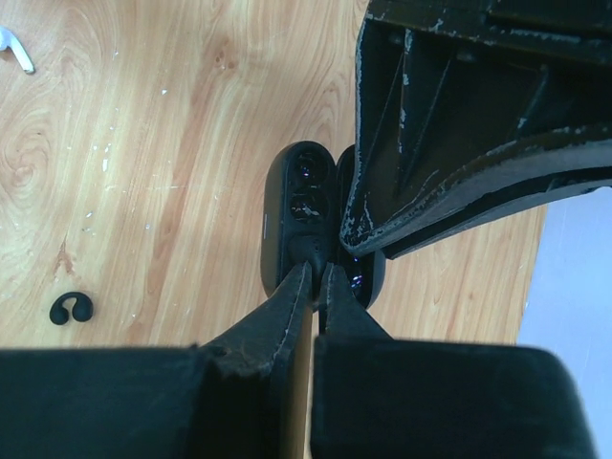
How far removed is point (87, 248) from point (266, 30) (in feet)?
0.74

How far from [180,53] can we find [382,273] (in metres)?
0.26

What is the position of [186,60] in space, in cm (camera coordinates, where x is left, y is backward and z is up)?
(9.2, -32.4, 13.2)

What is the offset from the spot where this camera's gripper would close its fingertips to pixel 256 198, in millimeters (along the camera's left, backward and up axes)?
(44, -206, 44)

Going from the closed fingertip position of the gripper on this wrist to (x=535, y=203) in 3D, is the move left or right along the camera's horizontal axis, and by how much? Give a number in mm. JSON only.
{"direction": "right", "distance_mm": 61}

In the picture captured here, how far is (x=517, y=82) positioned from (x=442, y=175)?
2.9 centimetres

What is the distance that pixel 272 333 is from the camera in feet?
0.28

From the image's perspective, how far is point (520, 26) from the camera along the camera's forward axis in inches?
2.79

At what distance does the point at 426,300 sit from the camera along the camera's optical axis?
17.33 inches

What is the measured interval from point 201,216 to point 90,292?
9.7 centimetres

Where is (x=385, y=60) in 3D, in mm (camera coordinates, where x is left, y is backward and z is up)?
(-24, -120, 50)

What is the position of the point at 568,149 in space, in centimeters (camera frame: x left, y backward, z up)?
(-4.4, -6.6, 1.3)

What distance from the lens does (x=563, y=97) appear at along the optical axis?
7.3 centimetres

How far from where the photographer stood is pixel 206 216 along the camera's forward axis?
0.34 m

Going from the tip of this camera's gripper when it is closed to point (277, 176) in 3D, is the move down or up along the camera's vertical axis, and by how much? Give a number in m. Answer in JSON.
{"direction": "up", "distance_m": 0.038}

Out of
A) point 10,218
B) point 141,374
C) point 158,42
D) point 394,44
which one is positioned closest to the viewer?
point 141,374

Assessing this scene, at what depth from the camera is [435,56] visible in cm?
10.4

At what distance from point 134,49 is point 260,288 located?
212mm

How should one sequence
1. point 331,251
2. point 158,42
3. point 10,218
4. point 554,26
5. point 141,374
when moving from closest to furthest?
point 141,374 → point 554,26 → point 331,251 → point 10,218 → point 158,42

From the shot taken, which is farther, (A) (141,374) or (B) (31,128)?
(B) (31,128)

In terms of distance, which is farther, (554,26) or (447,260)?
(447,260)

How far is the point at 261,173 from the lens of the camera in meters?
0.35

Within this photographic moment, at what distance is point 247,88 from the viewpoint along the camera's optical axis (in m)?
0.34

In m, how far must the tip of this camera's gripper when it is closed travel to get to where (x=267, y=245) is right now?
0.03

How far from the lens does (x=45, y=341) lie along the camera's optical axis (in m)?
0.30

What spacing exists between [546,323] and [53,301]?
507 millimetres

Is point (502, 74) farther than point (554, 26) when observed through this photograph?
Yes
